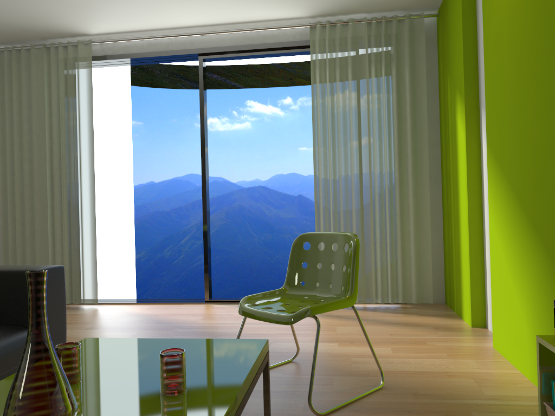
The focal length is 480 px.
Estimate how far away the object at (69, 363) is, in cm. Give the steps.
Edge pixels: (69, 342), (70, 384)
Actual size ≈ 13.7 cm
Size in pixels = √((70 - 69)² + (384 - 342)²) = 42 px
Distance = focal length × actual size / size in pixels = 480 × 13.7 / 42 = 156.6 cm
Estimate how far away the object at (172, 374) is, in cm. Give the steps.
Edge pixels: (172, 348), (173, 395)
Actual size ≈ 14.3 cm
Size in pixels = √((173 - 172)² + (395 - 348)²) = 47 px
Distance = focal length × actual size / size in pixels = 480 × 14.3 / 47 = 146.0 cm
